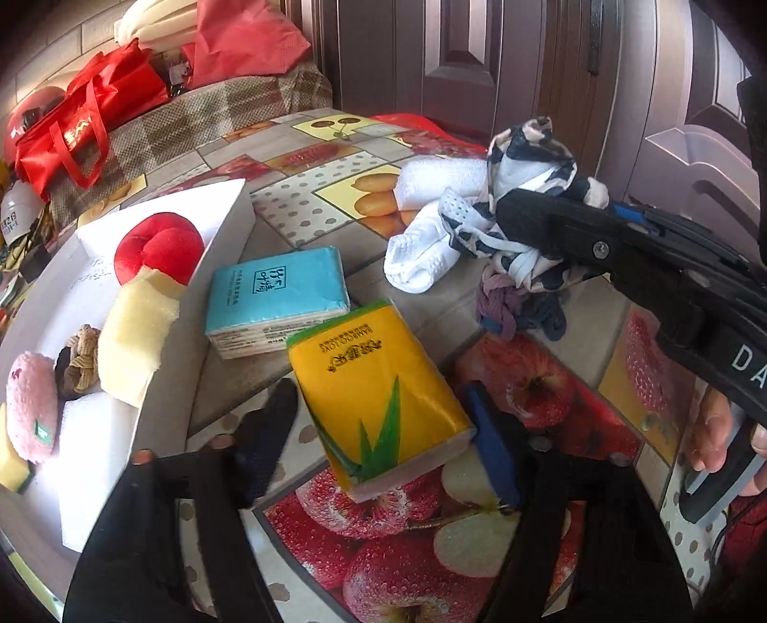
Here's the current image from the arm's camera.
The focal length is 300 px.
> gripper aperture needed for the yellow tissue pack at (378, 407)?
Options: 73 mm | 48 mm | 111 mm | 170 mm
48 mm
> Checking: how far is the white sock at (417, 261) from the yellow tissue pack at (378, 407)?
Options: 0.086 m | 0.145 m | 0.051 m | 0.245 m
0.086 m
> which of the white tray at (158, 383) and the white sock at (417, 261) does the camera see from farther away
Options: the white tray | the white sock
the white sock
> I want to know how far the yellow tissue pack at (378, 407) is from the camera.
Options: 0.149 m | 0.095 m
0.095 m
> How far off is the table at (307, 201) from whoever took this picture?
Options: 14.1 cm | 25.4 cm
25.4 cm
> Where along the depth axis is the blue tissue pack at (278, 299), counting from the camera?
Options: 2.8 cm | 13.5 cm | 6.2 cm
13.5 cm
